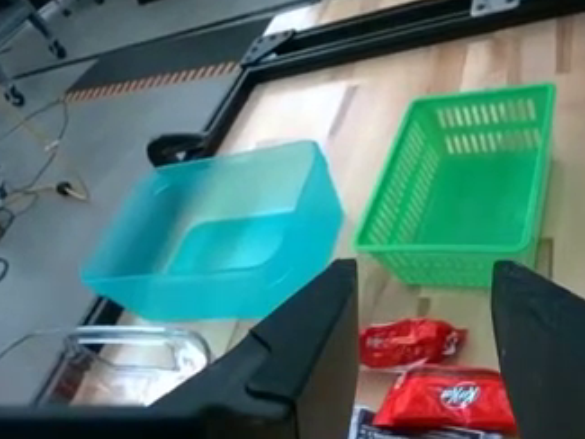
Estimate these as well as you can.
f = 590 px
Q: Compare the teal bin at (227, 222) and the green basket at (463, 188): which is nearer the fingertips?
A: The green basket.
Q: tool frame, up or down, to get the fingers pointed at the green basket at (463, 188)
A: Down.
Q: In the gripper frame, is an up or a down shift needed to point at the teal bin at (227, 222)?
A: Down.
